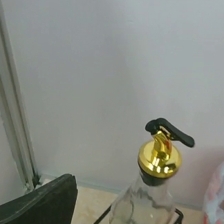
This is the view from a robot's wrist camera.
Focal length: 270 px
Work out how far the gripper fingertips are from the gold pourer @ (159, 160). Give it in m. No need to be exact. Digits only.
0.06
